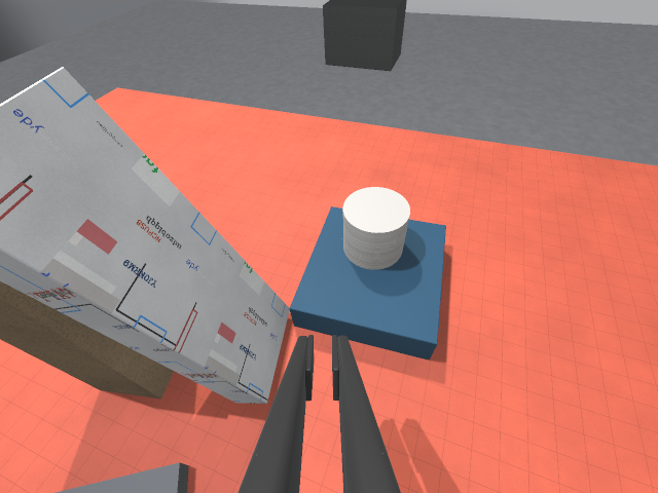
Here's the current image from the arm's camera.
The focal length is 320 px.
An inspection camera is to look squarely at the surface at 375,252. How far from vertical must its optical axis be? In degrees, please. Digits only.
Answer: 90
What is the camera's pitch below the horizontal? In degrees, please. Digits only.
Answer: 50
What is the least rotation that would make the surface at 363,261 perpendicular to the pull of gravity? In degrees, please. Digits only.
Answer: 90
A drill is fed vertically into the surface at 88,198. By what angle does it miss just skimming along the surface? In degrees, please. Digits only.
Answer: 20
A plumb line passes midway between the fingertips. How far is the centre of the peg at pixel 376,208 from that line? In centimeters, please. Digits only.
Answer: 12.9
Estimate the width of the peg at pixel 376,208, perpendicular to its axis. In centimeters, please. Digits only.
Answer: 5.1
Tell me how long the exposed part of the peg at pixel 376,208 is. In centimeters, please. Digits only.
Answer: 4.5
